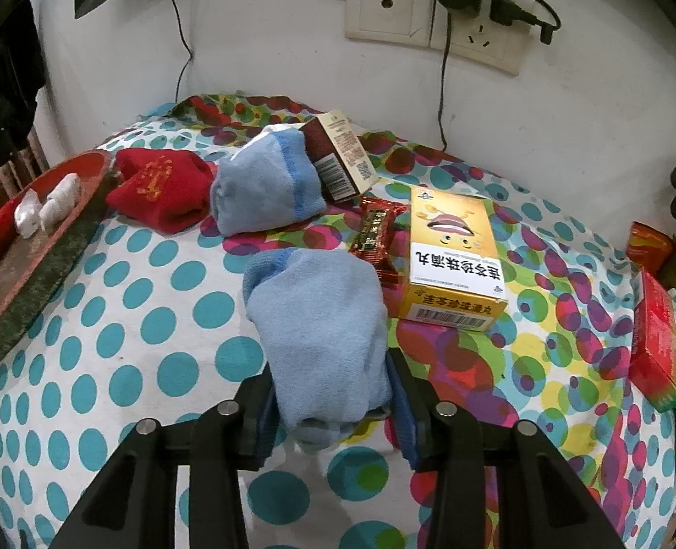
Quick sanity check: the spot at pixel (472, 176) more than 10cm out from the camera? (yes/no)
yes
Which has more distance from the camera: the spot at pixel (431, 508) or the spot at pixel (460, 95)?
the spot at pixel (460, 95)
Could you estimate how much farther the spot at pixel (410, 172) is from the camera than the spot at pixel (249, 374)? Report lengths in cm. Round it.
approx. 11cm
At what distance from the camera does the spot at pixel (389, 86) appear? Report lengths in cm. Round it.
approx. 23cm
